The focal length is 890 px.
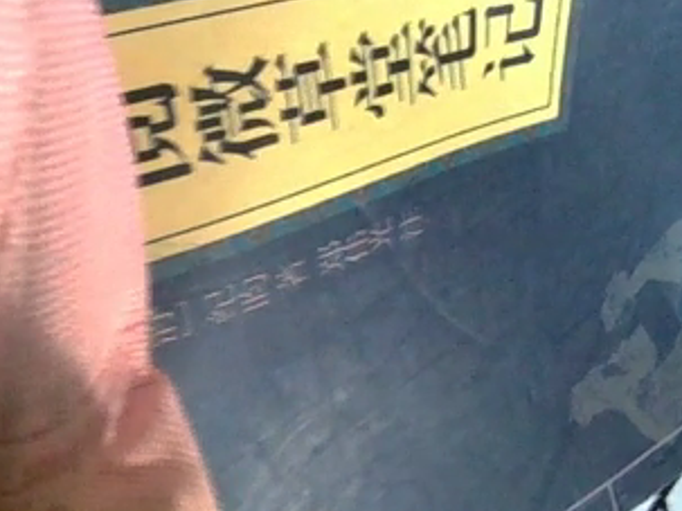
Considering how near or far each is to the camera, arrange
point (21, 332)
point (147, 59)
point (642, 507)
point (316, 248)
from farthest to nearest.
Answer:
point (642, 507) > point (316, 248) > point (147, 59) > point (21, 332)

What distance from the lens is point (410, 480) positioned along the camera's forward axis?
15.1 centimetres

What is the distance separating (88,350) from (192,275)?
0.123 feet

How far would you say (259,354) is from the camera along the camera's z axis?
0.124 m

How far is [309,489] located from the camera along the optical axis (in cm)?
13.5

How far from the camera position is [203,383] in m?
0.117

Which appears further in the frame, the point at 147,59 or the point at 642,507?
the point at 642,507

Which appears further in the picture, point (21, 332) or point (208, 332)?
point (208, 332)

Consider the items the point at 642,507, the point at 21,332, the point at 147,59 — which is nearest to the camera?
the point at 21,332

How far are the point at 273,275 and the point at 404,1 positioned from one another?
0.138 feet

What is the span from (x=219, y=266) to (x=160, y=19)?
0.105ft

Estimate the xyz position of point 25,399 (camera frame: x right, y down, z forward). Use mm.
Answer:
(-26, 12, 72)

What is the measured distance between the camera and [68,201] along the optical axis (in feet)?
0.238

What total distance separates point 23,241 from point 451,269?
8.8 centimetres

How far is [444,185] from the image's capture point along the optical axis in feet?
0.462

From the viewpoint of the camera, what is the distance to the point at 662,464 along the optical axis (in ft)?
0.662

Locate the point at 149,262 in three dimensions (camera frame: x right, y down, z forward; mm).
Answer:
(-24, 1, 107)

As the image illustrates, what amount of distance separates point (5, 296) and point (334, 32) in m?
0.066

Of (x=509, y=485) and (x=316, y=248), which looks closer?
(x=316, y=248)

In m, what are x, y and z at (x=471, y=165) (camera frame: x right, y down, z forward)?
(0.020, -0.014, 0.144)

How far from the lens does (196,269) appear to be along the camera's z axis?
0.113 m

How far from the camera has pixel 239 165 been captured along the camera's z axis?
114mm
